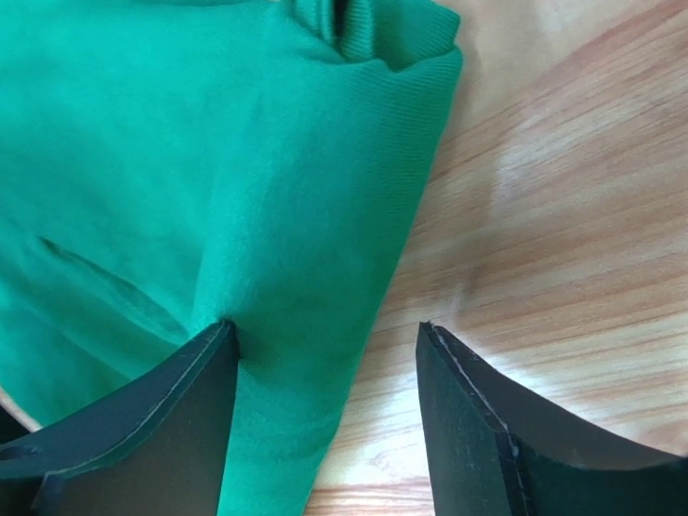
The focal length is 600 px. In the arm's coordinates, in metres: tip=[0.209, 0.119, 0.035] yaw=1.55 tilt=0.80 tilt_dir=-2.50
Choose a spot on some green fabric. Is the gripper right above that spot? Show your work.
Green fabric: pixel (117, 141)
Spot straight below the gripper: (332, 336)
Offset right in the image ≈ -0.089 m
Offset up in the image ≈ 0.046 m
Image right, in the arm's axes = (cos(yaw), sin(yaw)) = (cos(1.55), sin(1.55)) = (0.021, 1.000)
Image up, in the arm's axes = (-sin(yaw), cos(yaw)) = (-1.000, 0.021)
Move = offset right × image right + offset up × image up = -0.089 × (0.021, 1.000) + 0.046 × (-1.000, 0.021) = (-0.048, -0.088) m
New position = tip + move = (0.209, 0.119) + (-0.048, -0.088) = (0.161, 0.031) m
Length of the move = √((-0.048)² + (-0.088)²) = 0.100 m
Lined up (within 0.02 m)? 0.100 ≥ 0.02, so no
